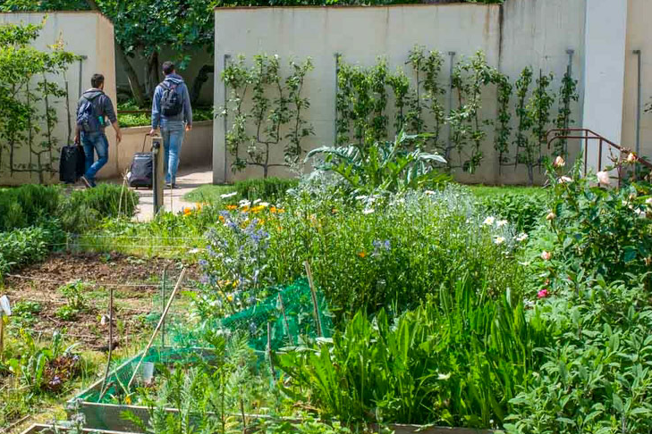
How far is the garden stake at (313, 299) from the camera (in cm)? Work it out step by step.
Edge pixels: (307, 262), (322, 337)
Real span ≈ 34.4 cm
Apparent span = √((322 - 307)² + (337 - 262)²) = 76 px
Focal length ≈ 990 px
Distance from the camera = focal length × real span / apparent span = 990 × 34.4 / 76 = 448.1 cm
